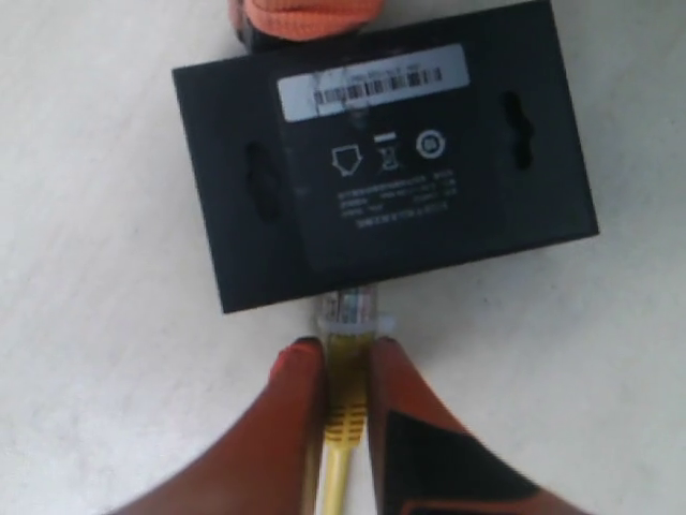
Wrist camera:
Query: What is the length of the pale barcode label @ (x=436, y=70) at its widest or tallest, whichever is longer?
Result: 0.037 m.
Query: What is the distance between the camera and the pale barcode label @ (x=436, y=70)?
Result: 0.104 m.
